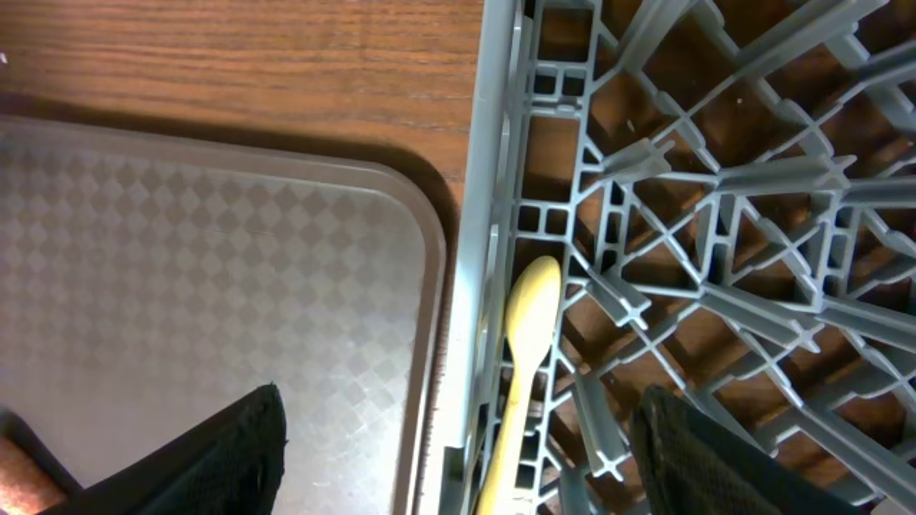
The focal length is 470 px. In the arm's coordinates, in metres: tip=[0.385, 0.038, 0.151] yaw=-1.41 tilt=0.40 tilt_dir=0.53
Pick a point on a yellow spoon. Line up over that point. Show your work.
Yellow spoon: pixel (533, 306)
Where the gripper would land: (482, 347)
Error right in the picture ≈ 0.018 m
Error up in the picture ≈ 0.003 m
Picture right, in the arm's axes = (cos(yaw), sin(yaw)) = (cos(-1.41), sin(-1.41)) = (0.160, -0.987)
Picture up, in the arm's axes = (-sin(yaw), cos(yaw)) = (0.987, 0.160)
Move = error right × picture right + error up × picture up = 0.018 × (0.160, -0.987) + 0.003 × (0.987, 0.160) = (0.006, -0.017) m
Goal = tip + move = (0.385, 0.038) + (0.006, -0.017) = (0.391, 0.021) m
Distance to move = √(0.006² + (-0.017)²) = 0.018 m
Lined up before moving (within 0.02 m)? 0.018 < 0.02, so yes
